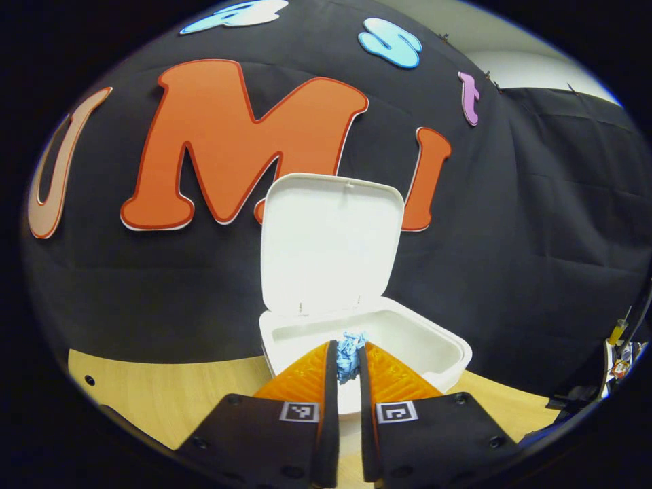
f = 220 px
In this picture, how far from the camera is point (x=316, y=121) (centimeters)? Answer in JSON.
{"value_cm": 28.8}
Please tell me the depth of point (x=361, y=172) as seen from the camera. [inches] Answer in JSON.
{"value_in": 14.5}
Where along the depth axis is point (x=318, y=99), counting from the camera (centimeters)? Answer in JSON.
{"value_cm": 27.3}
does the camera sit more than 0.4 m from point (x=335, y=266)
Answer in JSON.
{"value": false}
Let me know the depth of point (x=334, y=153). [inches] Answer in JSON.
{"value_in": 12.8}
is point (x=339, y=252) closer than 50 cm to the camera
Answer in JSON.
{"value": true}
